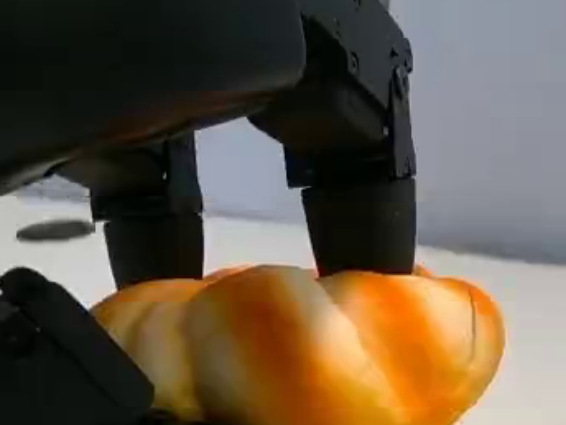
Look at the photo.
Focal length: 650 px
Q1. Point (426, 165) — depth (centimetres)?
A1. 43.5 cm

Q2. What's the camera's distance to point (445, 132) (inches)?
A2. 16.6 in

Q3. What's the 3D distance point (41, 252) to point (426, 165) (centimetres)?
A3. 25.2 cm

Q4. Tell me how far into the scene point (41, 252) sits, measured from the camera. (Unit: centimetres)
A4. 40.2 cm

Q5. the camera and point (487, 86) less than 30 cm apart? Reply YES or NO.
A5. NO

